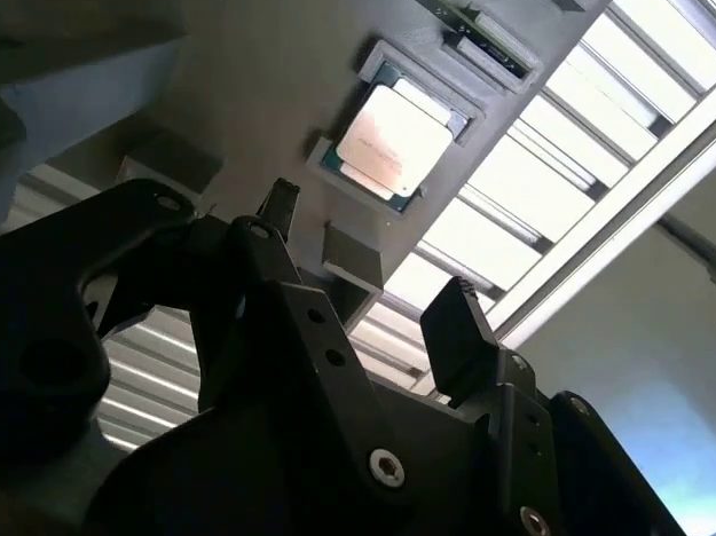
I want to know how far the spot at pixel 679,31 is from the camera. (in mm)
201
I want to know how far the spot at pixel 517,209 is from the camera. (in mm)
245
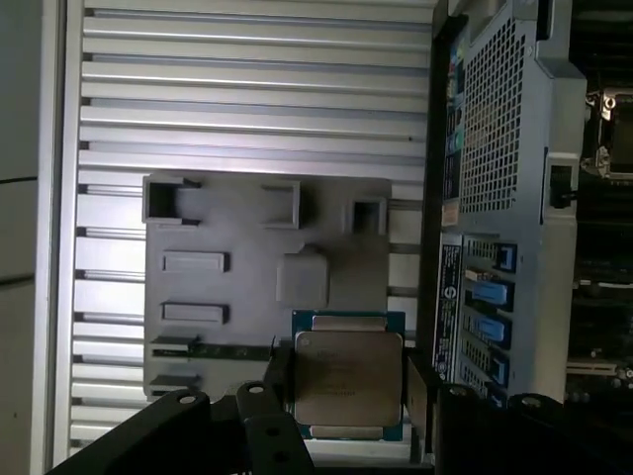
I want to know how far the spot at pixel 122,220 is from the camera. (in mm)
358
I want to know how far the spot at pixel 11,170 is from the camera. (in mm)
1221
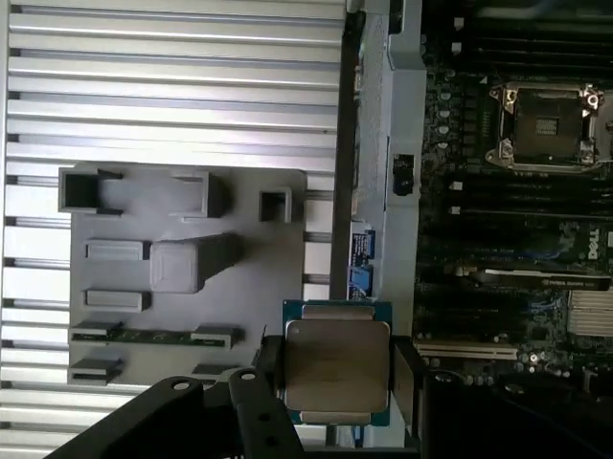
I want to know how far the spot at pixel 247,264 is from the camera. (in mm)
352
I want to know how far the spot at pixel 319,18 is from the camera. (in mm)
347
